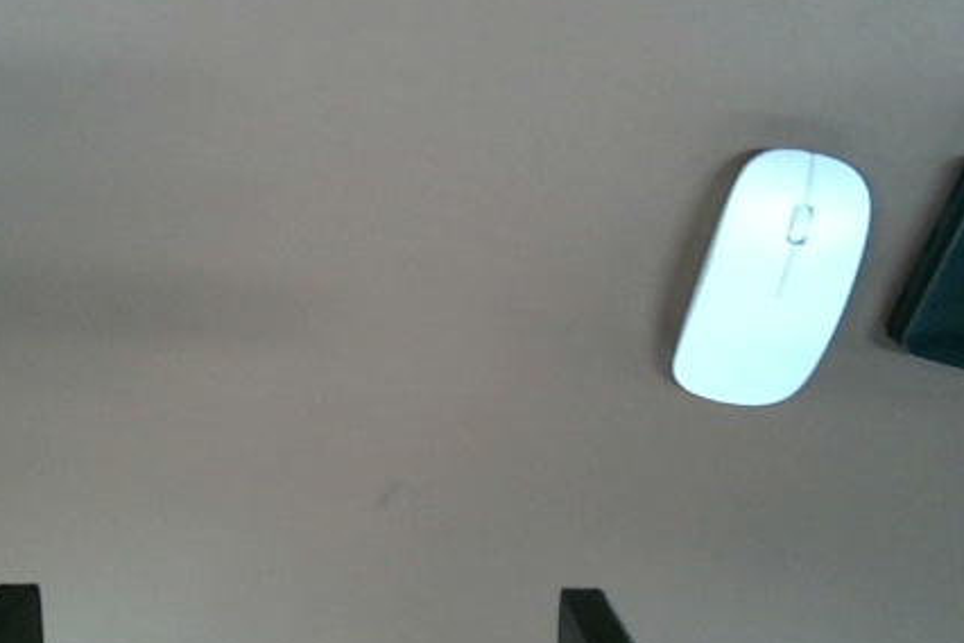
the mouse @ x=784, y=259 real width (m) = 0.059
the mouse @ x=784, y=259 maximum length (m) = 0.110
